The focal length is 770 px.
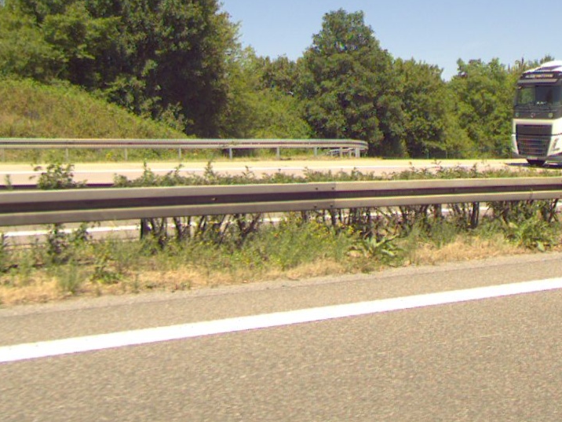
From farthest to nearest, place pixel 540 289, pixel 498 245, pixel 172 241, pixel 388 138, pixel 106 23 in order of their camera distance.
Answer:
pixel 388 138 > pixel 106 23 > pixel 498 245 > pixel 172 241 > pixel 540 289

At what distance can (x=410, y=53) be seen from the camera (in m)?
75.0

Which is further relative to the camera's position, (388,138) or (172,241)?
(388,138)

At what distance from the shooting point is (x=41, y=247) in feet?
24.8

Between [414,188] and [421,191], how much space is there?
0.09m

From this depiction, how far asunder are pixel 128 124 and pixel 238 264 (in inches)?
994

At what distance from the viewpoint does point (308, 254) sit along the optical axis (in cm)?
822

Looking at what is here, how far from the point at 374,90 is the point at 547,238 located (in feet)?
194

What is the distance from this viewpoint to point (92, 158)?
24.3 meters

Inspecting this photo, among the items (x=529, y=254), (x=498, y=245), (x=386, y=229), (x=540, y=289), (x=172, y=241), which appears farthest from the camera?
(x=386, y=229)

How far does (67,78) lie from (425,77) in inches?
1797

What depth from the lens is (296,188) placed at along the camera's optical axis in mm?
8709

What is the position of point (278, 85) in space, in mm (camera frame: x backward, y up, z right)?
(-73787, 11663, -273)

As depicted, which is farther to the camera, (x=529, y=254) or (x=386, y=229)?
(x=386, y=229)

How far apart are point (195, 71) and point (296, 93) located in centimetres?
3069

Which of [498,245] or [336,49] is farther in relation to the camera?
[336,49]

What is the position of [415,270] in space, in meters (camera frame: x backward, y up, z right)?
(-7.43, -0.53, 1.28)

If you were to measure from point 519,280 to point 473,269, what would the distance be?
0.52 meters

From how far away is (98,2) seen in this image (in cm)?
3746

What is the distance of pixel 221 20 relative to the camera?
46798 mm

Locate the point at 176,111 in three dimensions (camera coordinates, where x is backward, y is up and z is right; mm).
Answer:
(-38063, 4731, -5129)

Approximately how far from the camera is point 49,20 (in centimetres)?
3621

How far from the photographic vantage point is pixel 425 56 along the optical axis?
75.5 metres
